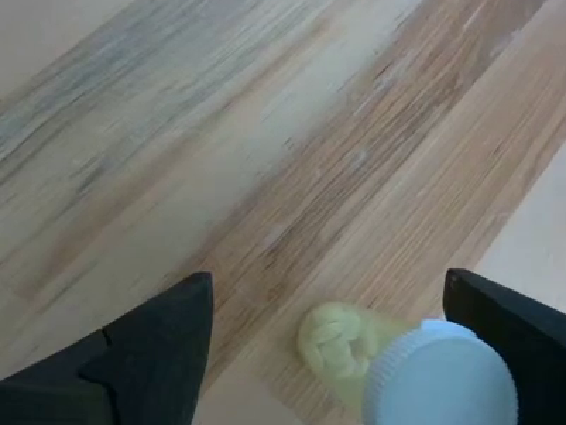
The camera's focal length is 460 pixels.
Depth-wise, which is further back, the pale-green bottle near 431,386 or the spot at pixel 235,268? The spot at pixel 235,268.
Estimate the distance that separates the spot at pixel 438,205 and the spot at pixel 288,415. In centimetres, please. ~8.1cm.
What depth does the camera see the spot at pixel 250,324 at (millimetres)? ~127mm.
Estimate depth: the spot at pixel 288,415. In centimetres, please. ~12.9cm.
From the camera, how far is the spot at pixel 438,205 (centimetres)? ~15.2cm.
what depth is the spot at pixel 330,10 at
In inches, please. ~5.6in.
